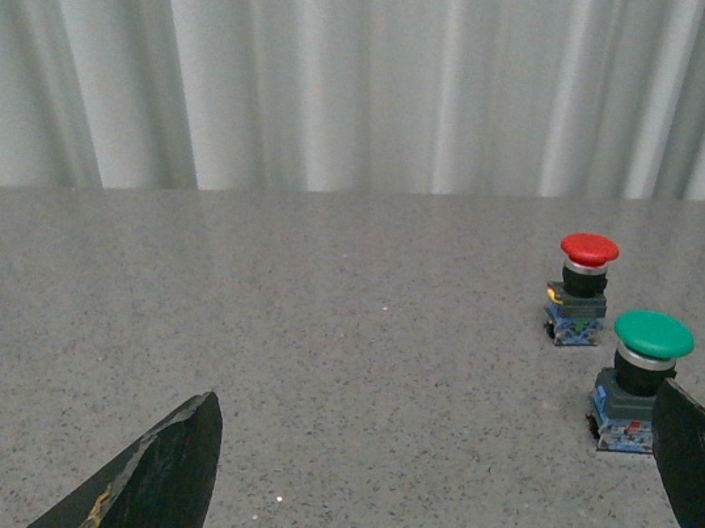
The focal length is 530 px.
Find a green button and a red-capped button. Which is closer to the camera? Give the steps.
Green button: pixel (658, 336), depth ~ 26.1 cm
Red-capped button: pixel (591, 250), depth ~ 34.8 cm
Depths: 26.1 < 34.8
Closer to the camera: green button
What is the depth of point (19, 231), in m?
0.558
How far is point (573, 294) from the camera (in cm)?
36.6
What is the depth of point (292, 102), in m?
0.643
